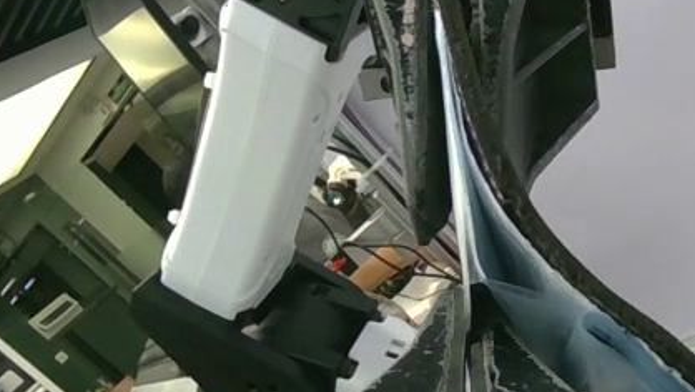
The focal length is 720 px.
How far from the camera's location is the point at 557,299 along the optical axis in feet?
0.42

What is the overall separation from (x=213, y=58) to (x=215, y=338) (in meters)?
0.40

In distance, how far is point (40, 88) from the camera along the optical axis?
14.521ft

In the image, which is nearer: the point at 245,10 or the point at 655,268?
the point at 245,10

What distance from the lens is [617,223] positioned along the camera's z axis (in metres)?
0.67

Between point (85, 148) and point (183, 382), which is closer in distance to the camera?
point (183, 382)

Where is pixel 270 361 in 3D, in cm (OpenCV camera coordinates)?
(-4.0, 9.0, 40.0)

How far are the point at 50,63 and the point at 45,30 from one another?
0.637 ft

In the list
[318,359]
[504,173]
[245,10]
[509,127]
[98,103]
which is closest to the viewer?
[504,173]

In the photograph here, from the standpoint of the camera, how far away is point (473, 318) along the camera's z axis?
0.12m

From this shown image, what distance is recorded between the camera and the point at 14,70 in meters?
4.26

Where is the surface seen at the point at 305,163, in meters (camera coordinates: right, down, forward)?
(-0.019, -0.016, 0.369)

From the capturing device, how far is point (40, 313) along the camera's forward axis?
4606 millimetres

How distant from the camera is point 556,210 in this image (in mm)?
692

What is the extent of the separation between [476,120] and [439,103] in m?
0.01

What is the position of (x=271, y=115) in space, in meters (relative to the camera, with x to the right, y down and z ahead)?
(-0.033, -0.037, 0.349)

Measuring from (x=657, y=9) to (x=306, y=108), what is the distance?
35.2cm

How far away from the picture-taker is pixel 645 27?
1.842ft

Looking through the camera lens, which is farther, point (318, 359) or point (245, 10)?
point (318, 359)

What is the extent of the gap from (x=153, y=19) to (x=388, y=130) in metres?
0.25

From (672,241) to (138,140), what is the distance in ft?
14.13

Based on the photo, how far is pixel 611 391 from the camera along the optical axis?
0.12m

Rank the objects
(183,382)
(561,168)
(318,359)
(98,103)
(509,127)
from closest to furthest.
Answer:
(509,127)
(318,359)
(183,382)
(561,168)
(98,103)
